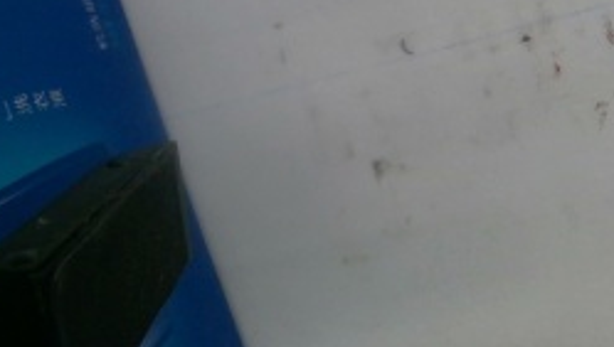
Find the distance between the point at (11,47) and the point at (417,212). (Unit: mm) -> 151 millimeters.
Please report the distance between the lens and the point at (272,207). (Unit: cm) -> 22.9 centimeters.
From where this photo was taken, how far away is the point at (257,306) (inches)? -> 9.5 inches.
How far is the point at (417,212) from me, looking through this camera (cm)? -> 21.9 centimeters.
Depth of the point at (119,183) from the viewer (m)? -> 0.084 meters.
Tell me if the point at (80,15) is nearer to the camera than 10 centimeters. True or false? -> False.
